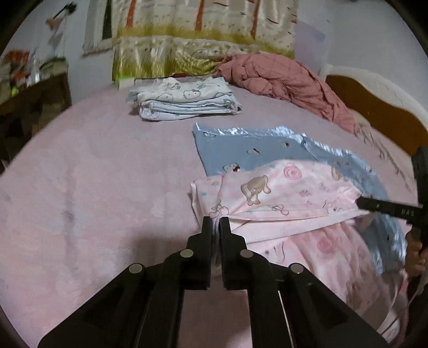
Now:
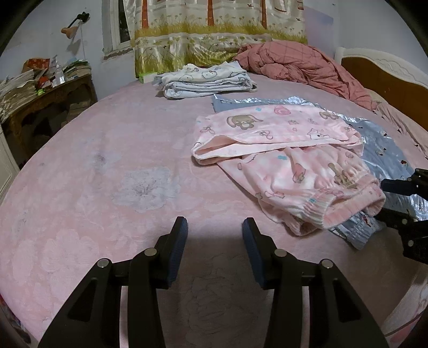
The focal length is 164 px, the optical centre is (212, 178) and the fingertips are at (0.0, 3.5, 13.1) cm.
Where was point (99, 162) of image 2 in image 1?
[67, 225]
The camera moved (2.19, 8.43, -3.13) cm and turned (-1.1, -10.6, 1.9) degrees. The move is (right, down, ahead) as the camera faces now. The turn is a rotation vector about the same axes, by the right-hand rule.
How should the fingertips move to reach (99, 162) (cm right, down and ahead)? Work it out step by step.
Match in image 1: (67, 225)
Lens distortion: too large to triangulate
Depth ≈ 20.9 cm
Right of the camera ≈ -17.6 cm
Down from the camera ≈ -2.5 cm
Offset = (right, down, depth) − fingertips = (-17.6, -2.5, 20.9) − (0.0, 3.5, 13.1) = (-17.6, -6.0, 7.8) cm
Would the fingertips close on that exact spot? no
